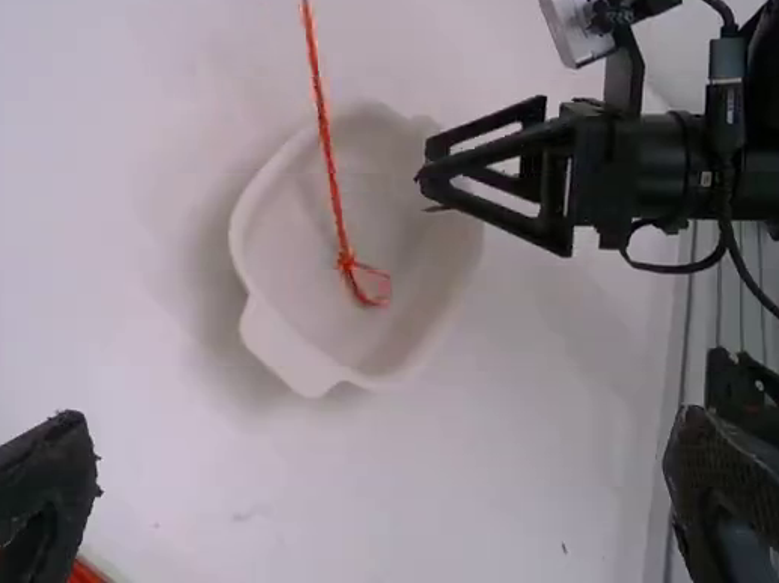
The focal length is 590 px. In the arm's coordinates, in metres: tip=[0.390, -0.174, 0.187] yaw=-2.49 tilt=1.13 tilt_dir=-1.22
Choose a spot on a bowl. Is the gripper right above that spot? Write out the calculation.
Bowl: at (284, 357)
Spot straight below the gripper: (113, 547)
Offset right in the image ~ 0.055 m
Offset up in the image ~ 0.084 m
Image right, in the arm's axes = (cos(yaw), sin(yaw)) = (cos(-2.49), sin(-2.49)) = (-0.795, -0.606)
Image up, in the arm's axes = (-sin(yaw), cos(yaw)) = (0.606, -0.795)
Move = offset right * image right + offset up * image up = 0.055 * (-0.795, -0.606) + 0.084 * (0.606, -0.795) = (0.007, -0.100) m
Target = tip + move = (0.390, -0.174) + (0.007, -0.100) = (0.397, -0.274) m
Length of the move = sqrt(0.007**2 + (-0.100)**2) = 0.100 m
Lined up (within 0.02 m)? 0.100 >= 0.02, so no
